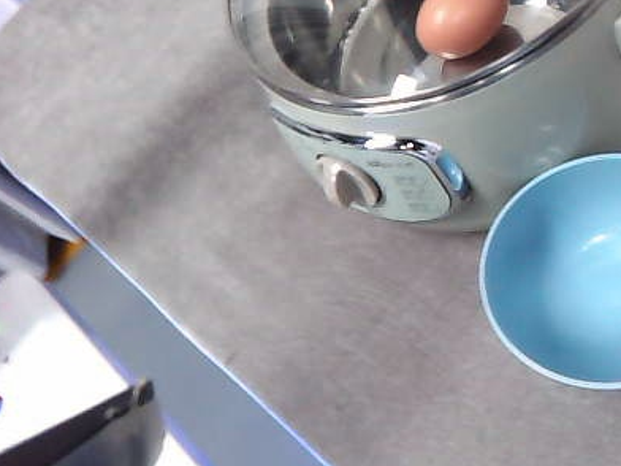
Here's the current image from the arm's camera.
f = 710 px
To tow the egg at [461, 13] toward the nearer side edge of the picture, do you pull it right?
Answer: yes
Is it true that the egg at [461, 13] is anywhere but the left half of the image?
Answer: yes
